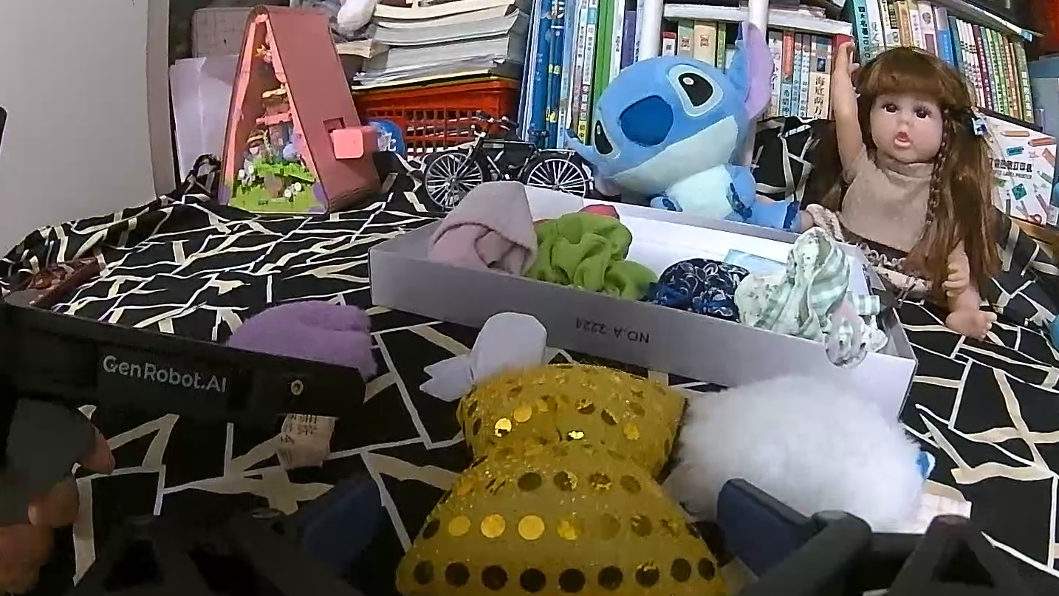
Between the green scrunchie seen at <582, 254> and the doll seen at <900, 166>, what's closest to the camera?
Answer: the green scrunchie
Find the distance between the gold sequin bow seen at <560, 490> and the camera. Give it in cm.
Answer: 12.2 cm
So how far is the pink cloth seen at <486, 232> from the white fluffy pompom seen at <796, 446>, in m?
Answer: 0.204 m
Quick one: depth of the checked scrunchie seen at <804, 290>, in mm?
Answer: 238 mm
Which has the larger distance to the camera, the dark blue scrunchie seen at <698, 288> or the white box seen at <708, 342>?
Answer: the dark blue scrunchie
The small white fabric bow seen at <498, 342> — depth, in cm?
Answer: 22.4 cm
